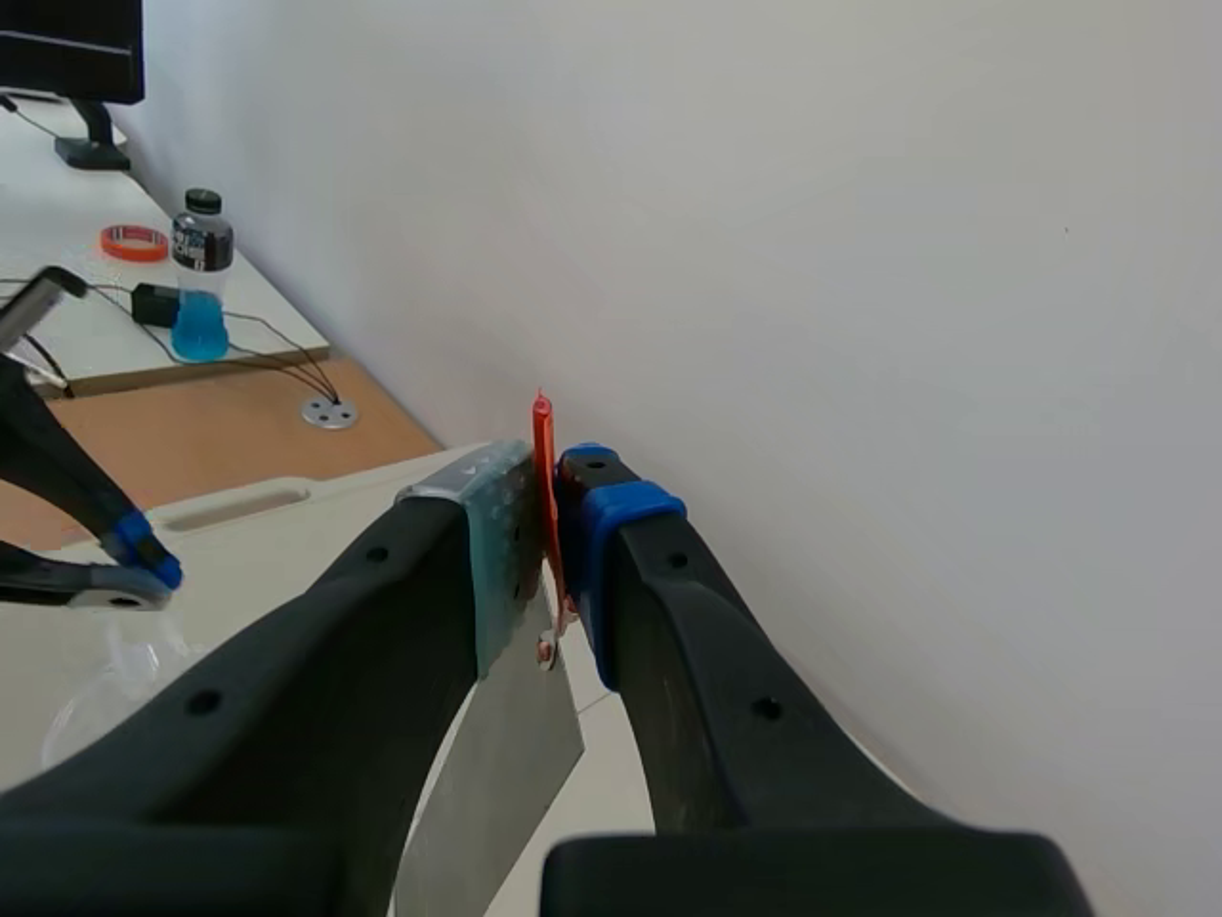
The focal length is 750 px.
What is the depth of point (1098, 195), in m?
0.488
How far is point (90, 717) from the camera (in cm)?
32.2
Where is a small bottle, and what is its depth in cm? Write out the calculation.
Location: (201, 230)
Endpoints: (203, 190), (203, 360)
Size in the image = 360 − 190 = 170 px
Physical size ≈ 22.6 cm
Distance from the camera = focal length × physical size / size in the image = 750 × 22.6 / 170 = 99.7 cm
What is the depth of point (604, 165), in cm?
74.4
